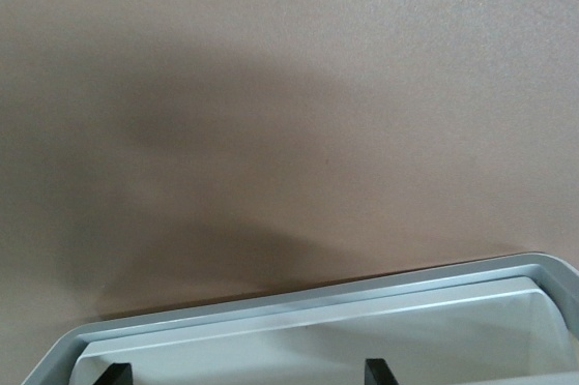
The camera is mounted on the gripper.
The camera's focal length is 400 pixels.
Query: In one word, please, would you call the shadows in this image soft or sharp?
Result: Soft
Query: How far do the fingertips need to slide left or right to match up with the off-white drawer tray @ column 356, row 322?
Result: right: 5.1cm
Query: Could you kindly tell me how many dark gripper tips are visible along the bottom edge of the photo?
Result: There are two dark gripper tips visible.
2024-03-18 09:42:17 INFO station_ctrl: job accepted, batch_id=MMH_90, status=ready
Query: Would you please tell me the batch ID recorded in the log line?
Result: The batch ID is MMH_90.
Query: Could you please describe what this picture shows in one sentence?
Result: A pale, grey-rimmed container with rounded corners sits on a plain brownish surface with soft shadows, and two dark gripper tips show at the bottom edge.
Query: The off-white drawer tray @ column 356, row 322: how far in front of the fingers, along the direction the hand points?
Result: 4.3cm
